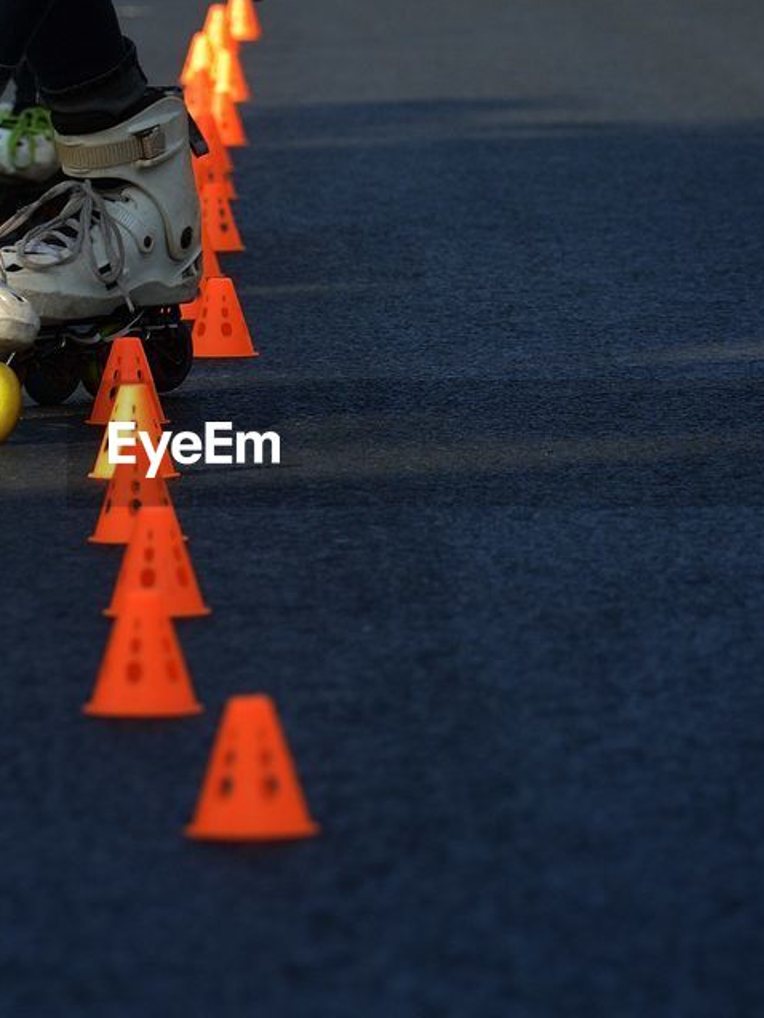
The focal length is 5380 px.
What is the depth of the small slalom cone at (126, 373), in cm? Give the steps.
Edge pixels: (138, 337), (89, 424)
True size ≈ 17.6 cm
Size in pixels = √((138 − 89)² + (424 − 337)²) = 100 px
Distance = focal length × true size / size in pixels = 5380 × 17.6 / 100 = 946.9 cm
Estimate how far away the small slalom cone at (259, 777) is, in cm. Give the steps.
Edge pixels: (251, 694), (251, 843)
True size ≈ 16.5 cm
Size in pixels = 843 − 694 = 149 px
Distance = focal length × true size / size in pixels = 5380 × 16.5 / 149 = 595.8 cm
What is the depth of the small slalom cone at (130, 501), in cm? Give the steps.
Edge pixels: (140, 462), (111, 545)
True size ≈ 13.7 cm
Size in pixels = √((140 − 111)² + (545 − 462)²) = 88 px
Distance = focal length × true size / size in pixels = 5380 × 13.7 / 88 = 837.6 cm
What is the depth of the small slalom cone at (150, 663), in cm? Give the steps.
Edge pixels: (84, 706), (201, 706)
True size ≈ 14.7 cm
Size in pixels = 201 − 84 = 117 px
Distance = focal length × true size / size in pixels = 5380 × 14.7 / 117 = 675.9 cm
